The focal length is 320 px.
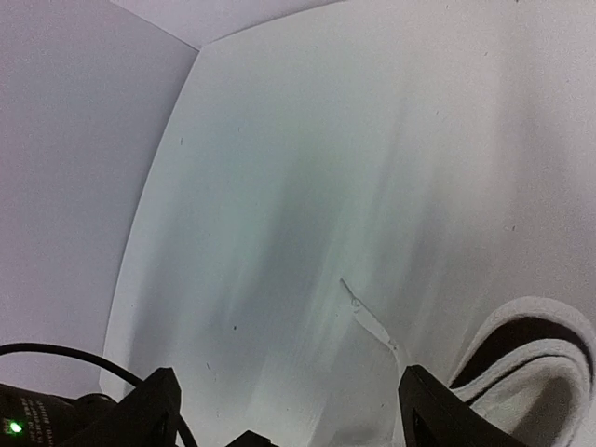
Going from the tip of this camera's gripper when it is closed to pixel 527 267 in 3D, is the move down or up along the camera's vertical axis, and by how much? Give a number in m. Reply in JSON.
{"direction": "up", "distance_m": 0.027}

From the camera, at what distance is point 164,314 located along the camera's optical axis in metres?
0.391

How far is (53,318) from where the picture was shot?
451mm

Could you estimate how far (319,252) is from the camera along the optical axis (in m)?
0.251

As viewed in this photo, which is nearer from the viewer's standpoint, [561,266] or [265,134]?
[561,266]

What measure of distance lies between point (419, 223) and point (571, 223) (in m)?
0.101

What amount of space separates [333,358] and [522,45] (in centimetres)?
27.5

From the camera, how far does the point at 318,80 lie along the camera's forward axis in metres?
0.299

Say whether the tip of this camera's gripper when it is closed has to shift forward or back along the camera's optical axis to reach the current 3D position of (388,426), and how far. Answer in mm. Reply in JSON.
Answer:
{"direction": "forward", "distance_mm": 86}

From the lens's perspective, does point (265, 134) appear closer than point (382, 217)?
No

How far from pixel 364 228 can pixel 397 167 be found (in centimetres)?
5.1

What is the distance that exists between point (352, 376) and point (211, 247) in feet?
0.690

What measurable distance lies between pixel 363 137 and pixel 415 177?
0.060m

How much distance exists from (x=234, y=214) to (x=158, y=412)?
10.51 inches

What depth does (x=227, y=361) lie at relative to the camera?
11.49 inches

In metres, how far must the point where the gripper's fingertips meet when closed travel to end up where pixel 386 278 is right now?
0.134

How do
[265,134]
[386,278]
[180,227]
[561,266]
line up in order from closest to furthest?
[561,266]
[386,278]
[265,134]
[180,227]

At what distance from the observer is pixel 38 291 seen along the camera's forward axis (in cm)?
42.7

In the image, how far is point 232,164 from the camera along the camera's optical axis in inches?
14.15

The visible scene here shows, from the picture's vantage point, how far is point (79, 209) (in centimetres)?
46.2

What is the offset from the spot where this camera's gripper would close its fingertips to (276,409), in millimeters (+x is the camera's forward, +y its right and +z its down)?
(148, -12, 105)

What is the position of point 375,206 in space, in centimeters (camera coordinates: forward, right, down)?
(22.8, 6.2, -1.3)

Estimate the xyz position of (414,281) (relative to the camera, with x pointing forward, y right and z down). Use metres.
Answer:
(0.196, 0.080, 0.037)

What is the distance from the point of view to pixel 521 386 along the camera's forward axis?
0.410ft

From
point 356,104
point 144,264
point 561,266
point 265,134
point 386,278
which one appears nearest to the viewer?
point 561,266

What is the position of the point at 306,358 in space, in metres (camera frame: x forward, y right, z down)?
(0.235, 0.012, 0.105)
